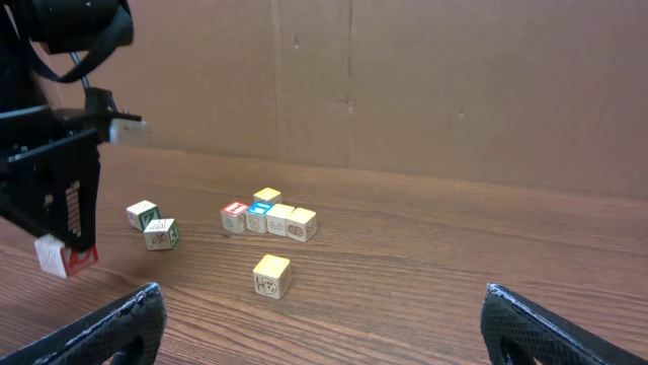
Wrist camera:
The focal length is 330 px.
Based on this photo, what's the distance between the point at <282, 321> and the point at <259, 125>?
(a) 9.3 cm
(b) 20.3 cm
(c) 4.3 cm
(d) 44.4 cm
(d) 44.4 cm
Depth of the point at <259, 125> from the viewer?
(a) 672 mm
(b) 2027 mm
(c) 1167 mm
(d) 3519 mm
(a) 672 mm
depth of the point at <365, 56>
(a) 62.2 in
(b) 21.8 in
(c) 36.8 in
(b) 21.8 in
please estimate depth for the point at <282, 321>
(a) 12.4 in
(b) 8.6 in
(a) 12.4 in
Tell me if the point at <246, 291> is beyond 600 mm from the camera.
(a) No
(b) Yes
(a) No
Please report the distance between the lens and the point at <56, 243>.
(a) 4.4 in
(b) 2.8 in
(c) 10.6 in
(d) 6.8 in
(c) 10.6 in
